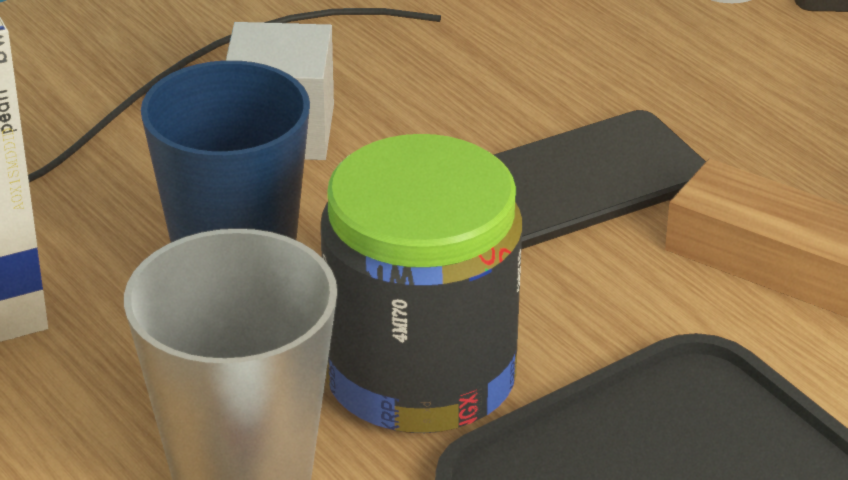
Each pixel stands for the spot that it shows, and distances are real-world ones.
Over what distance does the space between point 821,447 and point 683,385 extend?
0.07 meters

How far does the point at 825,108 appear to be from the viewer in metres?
1.18

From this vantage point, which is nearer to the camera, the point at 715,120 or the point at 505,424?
the point at 505,424

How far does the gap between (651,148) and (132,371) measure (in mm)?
307

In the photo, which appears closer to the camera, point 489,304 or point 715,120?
point 489,304

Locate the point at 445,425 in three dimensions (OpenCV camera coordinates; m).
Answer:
(0.010, 0.083, 0.960)

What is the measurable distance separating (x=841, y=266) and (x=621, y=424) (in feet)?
0.46

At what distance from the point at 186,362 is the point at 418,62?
15.65 inches

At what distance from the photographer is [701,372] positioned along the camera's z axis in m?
1.00

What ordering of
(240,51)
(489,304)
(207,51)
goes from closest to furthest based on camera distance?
(489,304) < (240,51) < (207,51)

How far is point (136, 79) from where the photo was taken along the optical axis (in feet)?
3.93

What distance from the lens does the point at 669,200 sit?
1.11m

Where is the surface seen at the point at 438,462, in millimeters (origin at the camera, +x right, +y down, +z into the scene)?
(6, 97, 940)

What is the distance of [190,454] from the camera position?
35.40 inches

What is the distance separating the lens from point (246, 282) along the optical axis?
0.93 metres

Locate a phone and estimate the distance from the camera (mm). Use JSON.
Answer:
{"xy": [597, 174], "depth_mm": 1113}

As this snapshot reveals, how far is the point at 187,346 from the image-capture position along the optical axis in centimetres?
93.7

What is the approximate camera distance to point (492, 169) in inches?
37.06

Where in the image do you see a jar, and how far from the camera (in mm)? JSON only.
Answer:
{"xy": [422, 282], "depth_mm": 909}
